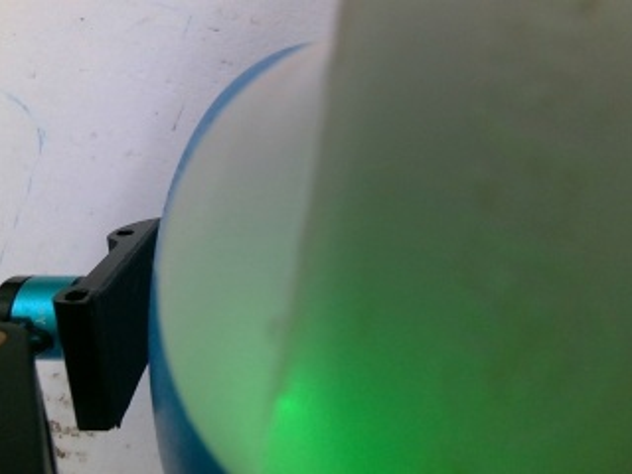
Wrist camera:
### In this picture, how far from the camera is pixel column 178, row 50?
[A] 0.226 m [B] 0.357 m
A

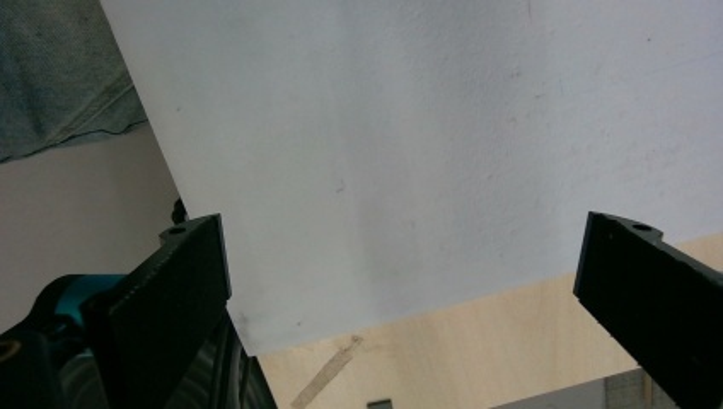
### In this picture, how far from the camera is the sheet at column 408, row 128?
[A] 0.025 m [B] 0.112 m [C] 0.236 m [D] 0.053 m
C

